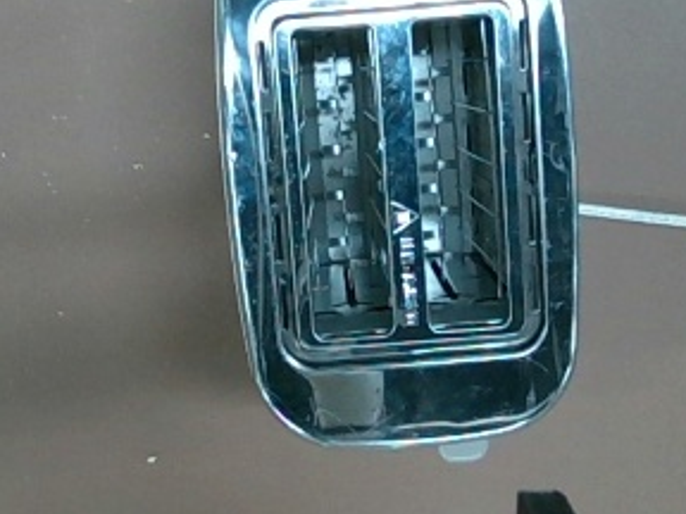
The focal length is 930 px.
From this vantage point, how far off is point (289,450)? [cm] About 62 cm
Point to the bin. Bin not found
Which sits closer to the camera, point (198,189) or point (279,82), in this frame? Point (279,82)
Is the toaster seen at (401,167) less than 50 cm out from the lens? Yes
